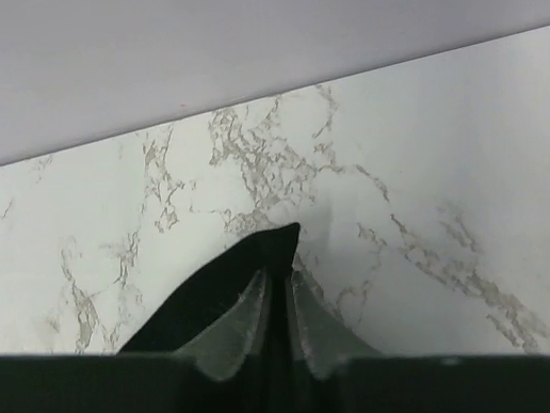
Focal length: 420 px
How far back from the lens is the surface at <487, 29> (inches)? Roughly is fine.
Approximately 5 in.

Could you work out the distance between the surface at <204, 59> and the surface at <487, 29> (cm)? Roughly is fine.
About 10 cm apart.

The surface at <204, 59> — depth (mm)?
The surface at <204, 59> sits about 149 mm away.

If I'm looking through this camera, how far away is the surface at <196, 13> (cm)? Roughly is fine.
The surface at <196, 13> sits about 12 cm away.

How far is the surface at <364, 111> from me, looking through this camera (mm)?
Approximately 152 mm.

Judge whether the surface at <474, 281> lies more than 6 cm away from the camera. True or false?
true

